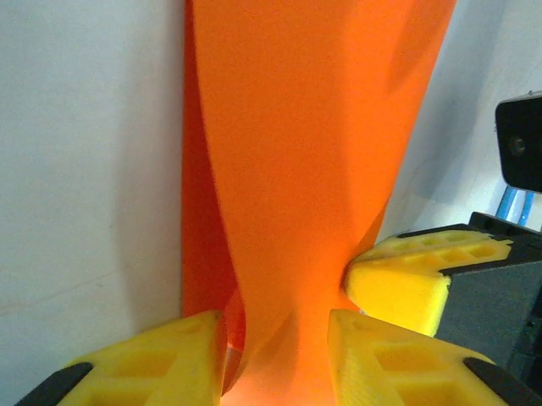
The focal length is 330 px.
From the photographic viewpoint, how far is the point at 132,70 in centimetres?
6.1

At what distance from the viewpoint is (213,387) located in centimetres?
7.9

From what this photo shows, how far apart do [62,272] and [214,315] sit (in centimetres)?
3.7

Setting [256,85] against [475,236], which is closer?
[256,85]

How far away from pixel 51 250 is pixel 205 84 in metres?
0.044

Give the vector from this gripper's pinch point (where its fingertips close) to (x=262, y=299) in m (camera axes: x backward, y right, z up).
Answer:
(-0.010, -0.004, 0.005)

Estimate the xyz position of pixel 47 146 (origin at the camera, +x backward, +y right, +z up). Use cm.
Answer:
(-5.6, -3.8, 0.9)

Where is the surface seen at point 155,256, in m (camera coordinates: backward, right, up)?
(-0.077, -0.027, -0.013)

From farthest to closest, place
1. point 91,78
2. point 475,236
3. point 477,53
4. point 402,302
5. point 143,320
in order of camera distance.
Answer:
point 477,53
point 475,236
point 402,302
point 143,320
point 91,78

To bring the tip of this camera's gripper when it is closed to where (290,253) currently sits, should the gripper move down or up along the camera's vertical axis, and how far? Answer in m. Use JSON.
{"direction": "up", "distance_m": 0.019}

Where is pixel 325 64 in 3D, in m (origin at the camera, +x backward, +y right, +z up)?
(-0.089, 0.015, 0.037)

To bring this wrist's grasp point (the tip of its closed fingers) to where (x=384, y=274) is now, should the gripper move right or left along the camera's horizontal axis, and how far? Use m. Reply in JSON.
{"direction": "right", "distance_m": 0.042}

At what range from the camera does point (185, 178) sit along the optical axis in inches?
2.96

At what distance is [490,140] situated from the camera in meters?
0.236

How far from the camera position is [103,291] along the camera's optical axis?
2.77 inches

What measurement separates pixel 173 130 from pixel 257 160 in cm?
2.3

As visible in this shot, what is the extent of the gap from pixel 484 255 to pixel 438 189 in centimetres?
6.9

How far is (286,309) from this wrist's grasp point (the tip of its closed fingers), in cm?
2.2

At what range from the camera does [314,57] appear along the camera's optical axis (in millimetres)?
86

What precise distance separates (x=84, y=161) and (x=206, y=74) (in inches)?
1.15

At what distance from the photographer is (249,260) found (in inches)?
3.72

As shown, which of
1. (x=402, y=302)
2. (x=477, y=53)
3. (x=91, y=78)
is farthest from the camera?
(x=477, y=53)

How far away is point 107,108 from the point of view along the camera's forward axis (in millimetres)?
60

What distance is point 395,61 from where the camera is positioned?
0.112m

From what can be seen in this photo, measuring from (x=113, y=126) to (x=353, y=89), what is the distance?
0.231 feet

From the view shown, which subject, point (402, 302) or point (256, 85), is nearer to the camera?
point (256, 85)

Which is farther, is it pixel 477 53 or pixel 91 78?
pixel 477 53
